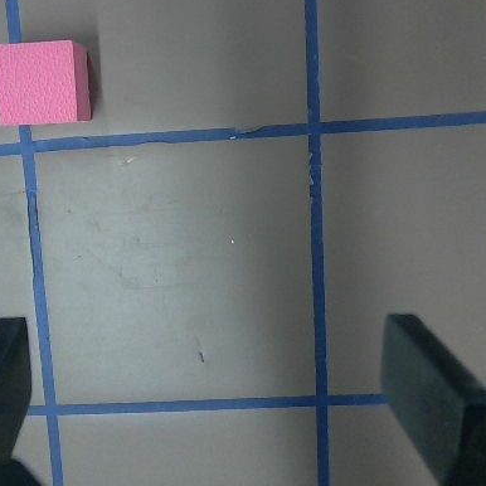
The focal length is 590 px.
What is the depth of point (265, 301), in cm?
50.7
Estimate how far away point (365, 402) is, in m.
0.514
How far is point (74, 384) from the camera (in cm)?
52.5
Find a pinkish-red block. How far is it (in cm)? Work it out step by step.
Location: (40, 77)
Edges: (39, 42), (44, 123)
Size in the image = √((44 − 39)² + (123 − 42)²) = 81 px
Physical size ≈ 5.9 cm
Depth = focal length × physical size / size in the image = 590 × 5.9 / 81 = 43.0 cm
